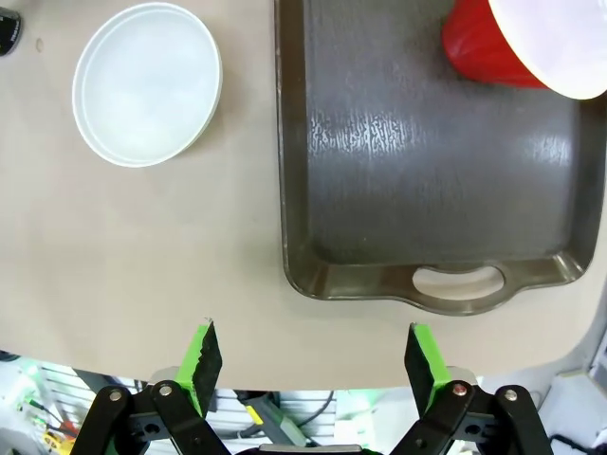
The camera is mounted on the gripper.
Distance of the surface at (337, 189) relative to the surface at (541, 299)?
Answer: 23.6cm.
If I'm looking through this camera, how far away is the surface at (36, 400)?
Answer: 48.5cm.
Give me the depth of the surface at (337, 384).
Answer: 31.3cm.
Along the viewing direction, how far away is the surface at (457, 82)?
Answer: 22.8cm.
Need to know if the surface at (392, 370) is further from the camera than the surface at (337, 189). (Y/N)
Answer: Y.
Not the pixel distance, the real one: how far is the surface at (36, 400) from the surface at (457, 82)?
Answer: 84.9cm.
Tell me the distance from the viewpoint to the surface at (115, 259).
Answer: 27.5cm.
